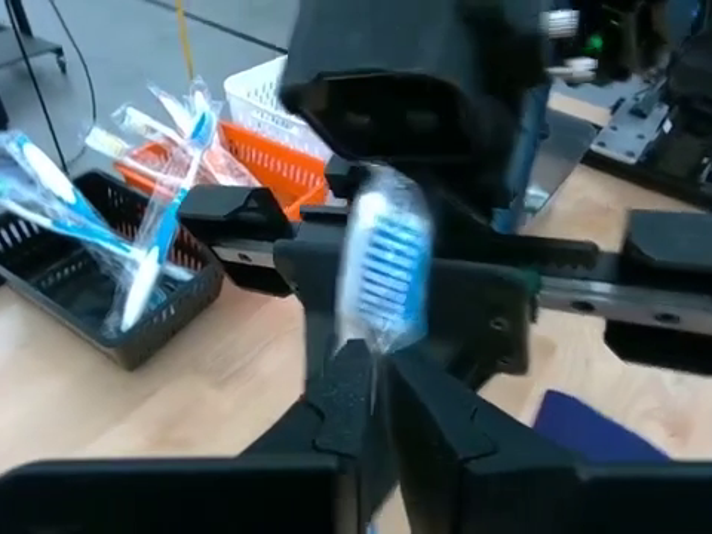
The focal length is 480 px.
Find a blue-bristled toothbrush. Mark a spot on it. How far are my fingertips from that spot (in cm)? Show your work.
Where the fingertips would meet: pixel (372, 356), depth ≈ 11.0 cm
Blue-bristled toothbrush: pixel (386, 275), depth ≈ 12.6 cm
Forward = object depth − fingertip depth = 12.6 − 11.0 = 1.6 cm
Right of the fingertips ≈ 0.5 cm
Down from the fingertips ≈ -1.8 cm
Straight-line distance = √(forward² + right² + down²) = √(1.6² + 0.5² + (-1.8)²) = 2.5 cm
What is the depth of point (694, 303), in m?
0.115
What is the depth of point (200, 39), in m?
3.002
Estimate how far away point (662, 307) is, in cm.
12.0
